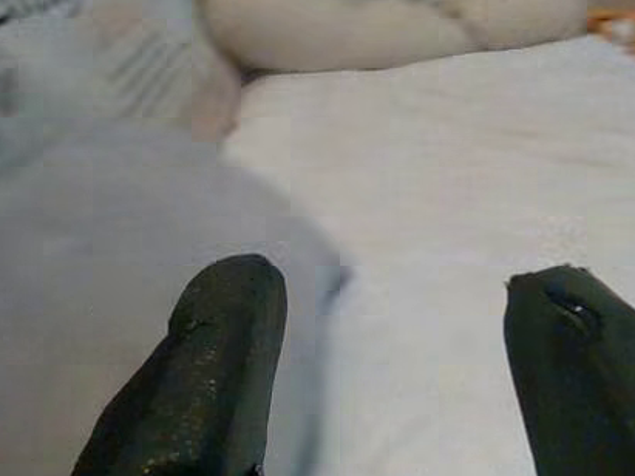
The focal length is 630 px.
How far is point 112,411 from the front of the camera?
0.232 ft

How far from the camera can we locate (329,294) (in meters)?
0.55

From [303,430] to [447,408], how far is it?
0.323 feet

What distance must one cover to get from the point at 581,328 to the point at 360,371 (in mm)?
405

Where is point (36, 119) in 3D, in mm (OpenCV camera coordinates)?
(-221, -93, 508)

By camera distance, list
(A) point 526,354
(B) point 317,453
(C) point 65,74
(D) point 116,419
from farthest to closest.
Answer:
(C) point 65,74
(B) point 317,453
(A) point 526,354
(D) point 116,419

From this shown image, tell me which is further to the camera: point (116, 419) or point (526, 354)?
point (526, 354)

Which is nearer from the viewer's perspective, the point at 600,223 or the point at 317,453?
the point at 317,453

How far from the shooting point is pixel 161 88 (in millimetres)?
794

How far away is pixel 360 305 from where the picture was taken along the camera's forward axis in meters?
0.55

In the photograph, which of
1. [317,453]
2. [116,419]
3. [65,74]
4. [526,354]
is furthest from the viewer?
[65,74]

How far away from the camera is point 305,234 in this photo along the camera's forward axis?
49.4 centimetres

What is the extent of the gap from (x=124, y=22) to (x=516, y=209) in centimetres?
48.8

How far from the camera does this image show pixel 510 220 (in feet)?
2.11

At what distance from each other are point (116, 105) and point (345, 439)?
422 mm

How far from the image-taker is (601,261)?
0.56 meters

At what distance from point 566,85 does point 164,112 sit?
1.971ft

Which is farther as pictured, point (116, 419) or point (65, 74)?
point (65, 74)

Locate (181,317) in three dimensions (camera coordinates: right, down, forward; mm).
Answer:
(-18, 11, 84)

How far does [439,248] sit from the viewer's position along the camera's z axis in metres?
0.61

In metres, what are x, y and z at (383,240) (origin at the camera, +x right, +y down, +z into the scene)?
(0.067, 0.003, 0.635)

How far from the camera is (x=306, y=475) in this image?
1.298 ft

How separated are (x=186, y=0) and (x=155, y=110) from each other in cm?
32.1
